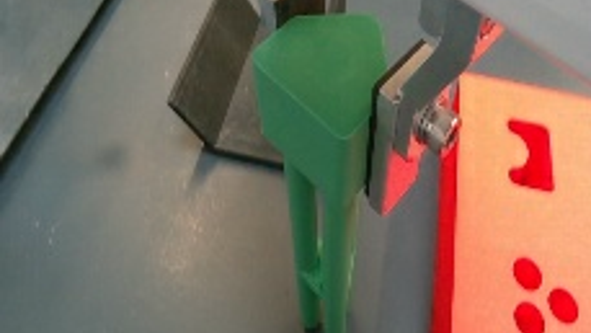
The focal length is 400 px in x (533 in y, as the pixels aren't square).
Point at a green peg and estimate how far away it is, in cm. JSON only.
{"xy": [318, 76], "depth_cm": 13.5}
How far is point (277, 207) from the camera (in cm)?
28.8
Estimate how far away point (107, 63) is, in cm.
35.0
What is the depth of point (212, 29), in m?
0.320
